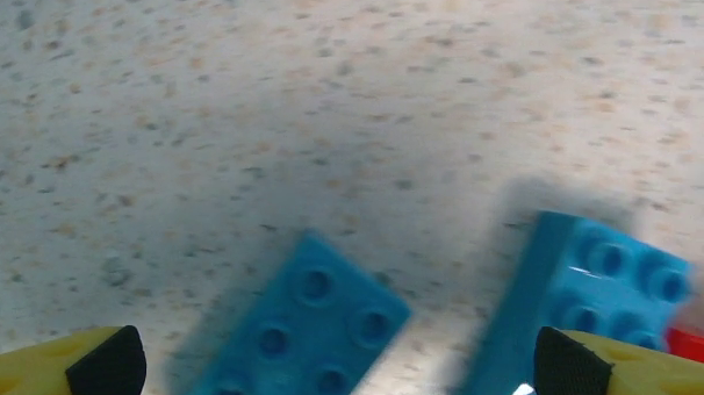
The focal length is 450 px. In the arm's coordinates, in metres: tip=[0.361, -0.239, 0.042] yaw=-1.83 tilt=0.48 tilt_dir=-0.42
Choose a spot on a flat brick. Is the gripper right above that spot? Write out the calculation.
Flat brick: pixel (286, 373)
Where the gripper would land: (332, 327)
Gap right in the picture: about -0.011 m
Gap up in the picture: about -0.012 m
Picture right, in the arm's axes = (cos(yaw), sin(yaw)) = (cos(-1.83), sin(-1.83)) = (-0.256, -0.967)
Picture up, in the arm's axes = (-sin(yaw), cos(yaw)) = (0.967, -0.256)
Move = gap right * picture right + gap up * picture up = -0.011 * (-0.256, -0.967) + (-0.012) * (0.967, -0.256) = (-0.009, 0.014) m
New position = tip + move = (0.361, -0.239) + (-0.009, 0.014) = (0.352, -0.225) m
Length of the move = sqrt((-0.009)^2 + 0.014^2) = 0.017 m
Lined up (within 0.02 m)? 0.017 < 0.02, so yes
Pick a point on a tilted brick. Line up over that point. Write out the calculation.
Tilted brick: pixel (576, 303)
Where the gripper would land: (332, 327)
Gap right in the picture: about 0.058 m
Gap up in the picture: about 0.006 m
Picture right, in the arm's axes = (cos(yaw), sin(yaw)) = (cos(-1.83), sin(-1.83)) = (-0.256, -0.967)
Picture up, in the arm's axes = (-sin(yaw), cos(yaw)) = (0.967, -0.256)
Move = gap right * picture right + gap up * picture up = 0.058 * (-0.256, -0.967) + 0.006 * (0.967, -0.256) = (-0.009, -0.058) m
New position = tip + move = (0.361, -0.239) + (-0.009, -0.058) = (0.352, -0.297) m
Length of the move = sqrt((-0.009)^2 + (-0.058)^2) = 0.059 m
Lined up already (within 0.02 m)? 0.059 >= 0.02, so no
